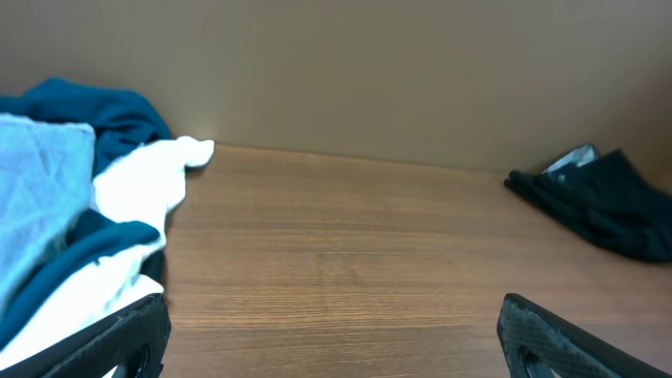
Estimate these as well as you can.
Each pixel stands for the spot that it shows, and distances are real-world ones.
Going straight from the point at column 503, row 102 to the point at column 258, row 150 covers 46.2 cm.
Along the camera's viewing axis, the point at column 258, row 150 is 60.0 cm out.
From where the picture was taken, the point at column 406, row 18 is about 52.6 cm away.
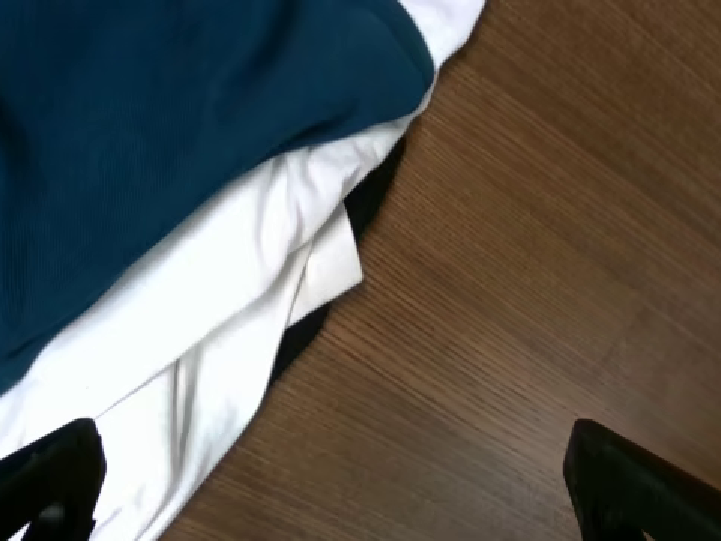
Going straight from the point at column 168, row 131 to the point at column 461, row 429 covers 17.3 cm.
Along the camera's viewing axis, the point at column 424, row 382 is 21.7 cm out.
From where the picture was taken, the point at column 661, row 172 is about 24.5 cm away.
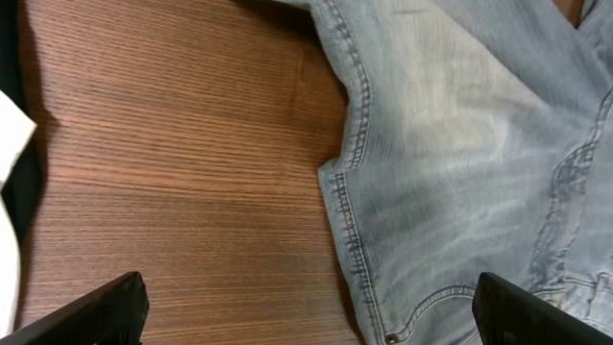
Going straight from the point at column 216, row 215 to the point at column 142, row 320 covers 11.6 cm.
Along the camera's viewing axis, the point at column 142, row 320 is 9.6 cm out.
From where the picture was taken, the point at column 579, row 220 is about 32.6 cm away.
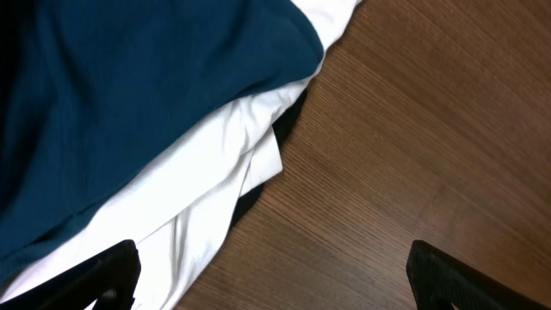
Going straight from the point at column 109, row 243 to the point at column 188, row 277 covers 5.3 cm.
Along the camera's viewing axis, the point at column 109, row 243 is 16.5 cm out.
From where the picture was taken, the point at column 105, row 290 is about 7.8 cm away.
